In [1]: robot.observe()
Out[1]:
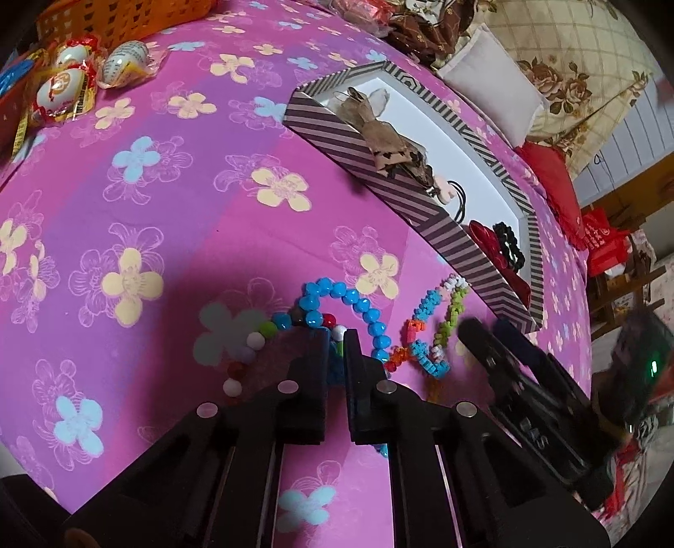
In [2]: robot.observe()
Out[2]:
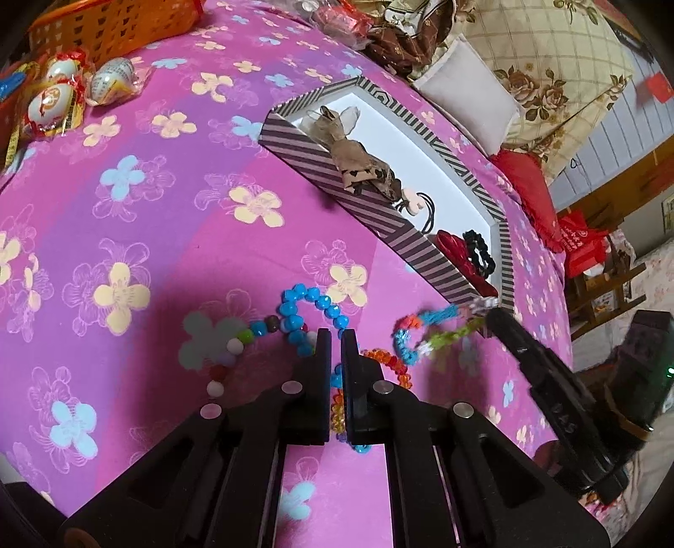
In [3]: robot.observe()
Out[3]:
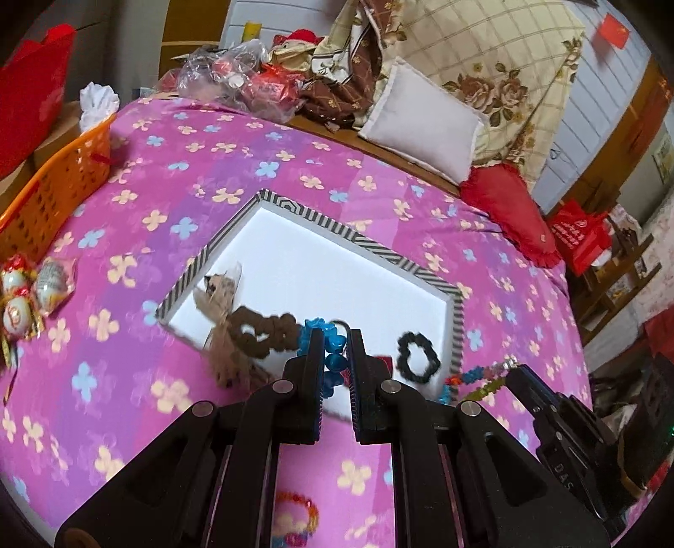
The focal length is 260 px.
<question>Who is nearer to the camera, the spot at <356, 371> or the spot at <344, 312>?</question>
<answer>spot at <356, 371></answer>
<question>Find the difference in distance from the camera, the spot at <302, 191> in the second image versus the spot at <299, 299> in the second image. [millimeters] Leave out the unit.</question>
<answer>36</answer>
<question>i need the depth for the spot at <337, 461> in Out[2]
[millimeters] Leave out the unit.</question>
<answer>141</answer>
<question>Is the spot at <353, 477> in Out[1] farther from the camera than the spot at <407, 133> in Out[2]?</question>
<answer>No</answer>
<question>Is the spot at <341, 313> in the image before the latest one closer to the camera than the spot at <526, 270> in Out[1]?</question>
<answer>Yes</answer>
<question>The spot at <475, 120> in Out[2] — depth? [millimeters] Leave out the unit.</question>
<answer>682</answer>
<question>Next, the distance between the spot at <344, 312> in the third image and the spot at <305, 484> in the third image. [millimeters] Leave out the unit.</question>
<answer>202</answer>
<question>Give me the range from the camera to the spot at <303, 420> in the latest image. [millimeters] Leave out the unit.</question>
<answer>66</answer>
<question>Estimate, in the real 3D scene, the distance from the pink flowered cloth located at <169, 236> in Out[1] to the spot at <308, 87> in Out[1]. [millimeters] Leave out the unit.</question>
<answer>154</answer>
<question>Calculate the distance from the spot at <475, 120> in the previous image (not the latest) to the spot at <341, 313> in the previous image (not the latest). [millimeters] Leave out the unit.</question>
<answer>892</answer>
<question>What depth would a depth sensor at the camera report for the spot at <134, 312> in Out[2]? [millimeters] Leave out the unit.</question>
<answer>116</answer>
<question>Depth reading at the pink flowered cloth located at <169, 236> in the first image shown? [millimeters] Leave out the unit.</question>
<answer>126</answer>
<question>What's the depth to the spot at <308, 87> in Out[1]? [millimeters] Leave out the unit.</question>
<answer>167</answer>
